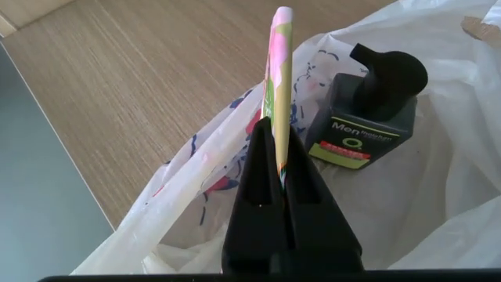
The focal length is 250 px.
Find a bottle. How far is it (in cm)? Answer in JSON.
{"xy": [362, 124], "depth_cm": 17.3}
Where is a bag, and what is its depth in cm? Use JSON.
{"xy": [419, 200], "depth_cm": 23.5}
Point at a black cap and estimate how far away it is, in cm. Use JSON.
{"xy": [395, 79], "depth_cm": 13.7}
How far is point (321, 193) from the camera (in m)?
0.077
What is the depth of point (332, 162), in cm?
24.6
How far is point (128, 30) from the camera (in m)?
0.307
